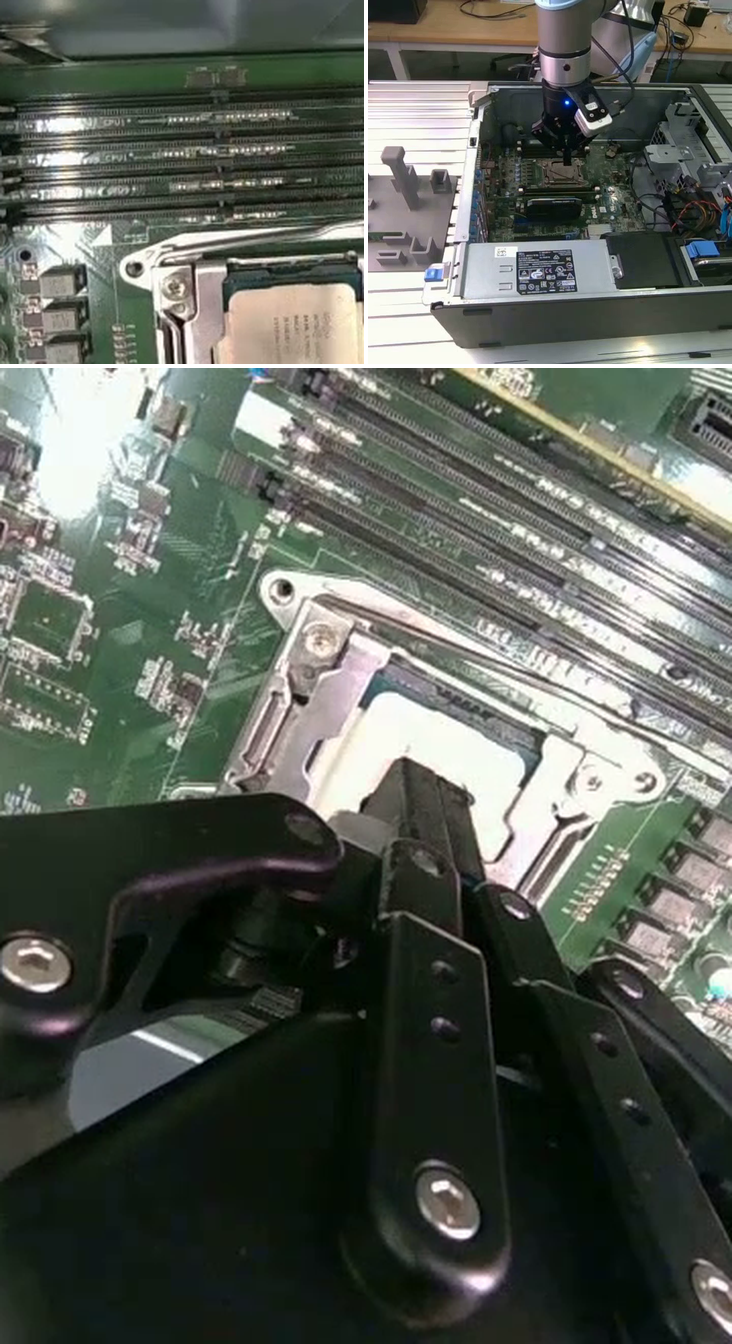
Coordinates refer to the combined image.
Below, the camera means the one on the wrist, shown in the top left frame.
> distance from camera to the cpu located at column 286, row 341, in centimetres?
Roughly 18.7 cm.
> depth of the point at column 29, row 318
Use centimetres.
Roughly 20.0 cm.
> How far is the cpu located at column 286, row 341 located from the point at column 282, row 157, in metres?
Roughly 0.056 m.
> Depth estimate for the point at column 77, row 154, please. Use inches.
Roughly 7.6 in.
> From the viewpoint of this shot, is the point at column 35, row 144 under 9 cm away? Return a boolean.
False
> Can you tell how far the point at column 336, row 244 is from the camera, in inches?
Roughly 7.4 in.
